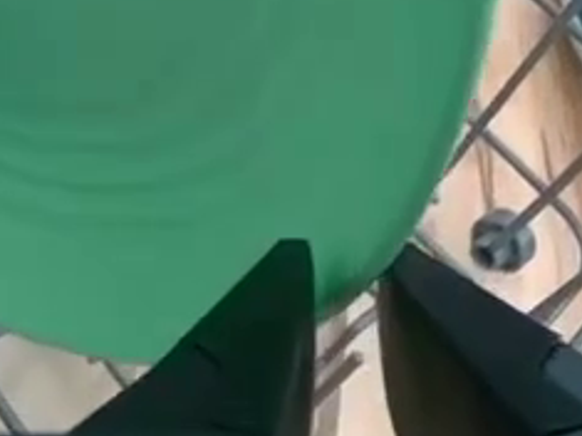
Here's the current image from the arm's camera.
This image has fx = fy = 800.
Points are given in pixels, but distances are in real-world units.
Distance, the point at (291, 65) to the point at (531, 432)?
=> Around 2.5 inches
Distance, the point at (333, 130) to the point at (419, 55)?
=> Around 0.8 inches
Distance, the point at (407, 429) to the point at (434, 70)?
=> Around 1.6 inches
please estimate depth for the point at (333, 130)
=> Around 4.2 inches
Is the point at (531, 432) at less than 3 inches from the camera?
=> Yes
Tell me the distance between the camera and the point at (419, 55).
=> Around 3.6 inches
Tell me how far into the scene the point at (434, 70) sits, measured from the camera.
=> Around 3.6 inches
Camera distance of the point at (407, 429)?
=> Around 3.7 inches
